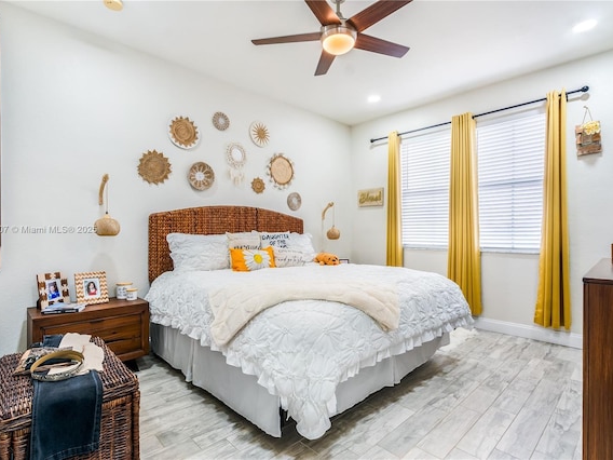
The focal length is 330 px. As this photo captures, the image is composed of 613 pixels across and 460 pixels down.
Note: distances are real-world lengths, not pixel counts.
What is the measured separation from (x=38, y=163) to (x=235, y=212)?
1813 millimetres

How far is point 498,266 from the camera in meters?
3.82

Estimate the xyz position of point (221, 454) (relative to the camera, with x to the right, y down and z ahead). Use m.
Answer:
(-0.44, 1.17, 1.70)

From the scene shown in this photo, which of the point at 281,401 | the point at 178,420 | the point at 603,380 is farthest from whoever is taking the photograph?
the point at 178,420

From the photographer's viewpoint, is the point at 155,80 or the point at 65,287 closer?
the point at 65,287

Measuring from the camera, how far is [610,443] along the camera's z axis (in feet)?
3.82

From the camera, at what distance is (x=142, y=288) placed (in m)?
3.14

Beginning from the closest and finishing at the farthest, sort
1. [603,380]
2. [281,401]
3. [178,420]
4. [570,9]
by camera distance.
[603,380] → [281,401] → [178,420] → [570,9]

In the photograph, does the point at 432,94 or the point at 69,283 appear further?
the point at 432,94

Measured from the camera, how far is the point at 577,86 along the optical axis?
10.9 feet

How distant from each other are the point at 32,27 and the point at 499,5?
143 inches

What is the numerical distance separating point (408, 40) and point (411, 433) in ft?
10.1

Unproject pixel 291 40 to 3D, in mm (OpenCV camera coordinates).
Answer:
(-107, -1380, 2378)

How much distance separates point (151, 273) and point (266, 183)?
177 centimetres

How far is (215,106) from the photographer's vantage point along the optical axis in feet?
12.2

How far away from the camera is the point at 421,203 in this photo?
4.52 m

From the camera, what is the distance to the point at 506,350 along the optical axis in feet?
10.5

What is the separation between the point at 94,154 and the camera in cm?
285

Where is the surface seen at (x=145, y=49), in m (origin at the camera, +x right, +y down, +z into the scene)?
(-1.56, -1.74, 3.13)

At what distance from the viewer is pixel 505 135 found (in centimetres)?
379

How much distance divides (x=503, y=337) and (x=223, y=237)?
10.6ft

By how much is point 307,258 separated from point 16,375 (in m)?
2.62

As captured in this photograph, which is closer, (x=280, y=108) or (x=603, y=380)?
(x=603, y=380)
